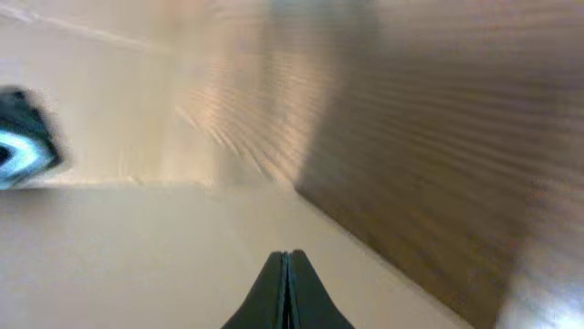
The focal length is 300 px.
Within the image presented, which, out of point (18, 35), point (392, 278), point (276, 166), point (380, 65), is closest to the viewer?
point (392, 278)

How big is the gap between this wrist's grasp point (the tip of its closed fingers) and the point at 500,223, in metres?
0.120

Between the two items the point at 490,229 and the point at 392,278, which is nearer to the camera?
the point at 490,229

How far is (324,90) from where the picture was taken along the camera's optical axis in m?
0.268

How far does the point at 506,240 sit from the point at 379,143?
9.7cm

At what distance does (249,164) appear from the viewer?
15.26 inches

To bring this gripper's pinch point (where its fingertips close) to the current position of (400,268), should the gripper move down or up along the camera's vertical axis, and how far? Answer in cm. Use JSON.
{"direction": "down", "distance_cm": 3.5}

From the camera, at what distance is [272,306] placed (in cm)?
6.1

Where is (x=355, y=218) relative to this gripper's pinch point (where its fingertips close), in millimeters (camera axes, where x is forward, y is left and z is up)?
(136, -52, -9)

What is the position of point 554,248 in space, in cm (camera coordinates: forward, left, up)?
(13.1, -11.9, -3.8)

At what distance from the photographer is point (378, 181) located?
0.214m

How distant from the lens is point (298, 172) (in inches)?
11.61

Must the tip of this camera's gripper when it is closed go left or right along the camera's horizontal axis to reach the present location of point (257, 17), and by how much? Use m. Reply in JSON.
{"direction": "left", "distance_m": 0.041}

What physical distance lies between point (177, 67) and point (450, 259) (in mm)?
751

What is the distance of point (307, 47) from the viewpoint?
0.966 feet

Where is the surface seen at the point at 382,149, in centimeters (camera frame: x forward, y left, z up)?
(21.2, -6.7, 1.0)

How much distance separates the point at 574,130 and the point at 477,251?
7.2 cm

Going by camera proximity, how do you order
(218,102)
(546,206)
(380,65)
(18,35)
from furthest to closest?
(18,35), (218,102), (380,65), (546,206)

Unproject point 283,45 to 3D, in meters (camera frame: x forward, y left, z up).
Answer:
(0.331, 0.007, 0.132)

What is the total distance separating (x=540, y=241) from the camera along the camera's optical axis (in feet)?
0.445

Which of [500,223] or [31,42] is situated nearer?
[500,223]

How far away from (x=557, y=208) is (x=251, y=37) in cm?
37.2

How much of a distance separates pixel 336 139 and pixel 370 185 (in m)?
0.053

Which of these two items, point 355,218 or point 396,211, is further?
point 355,218

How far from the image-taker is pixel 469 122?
16.4cm

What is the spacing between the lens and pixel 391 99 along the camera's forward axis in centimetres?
20.7

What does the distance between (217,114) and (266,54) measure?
168mm
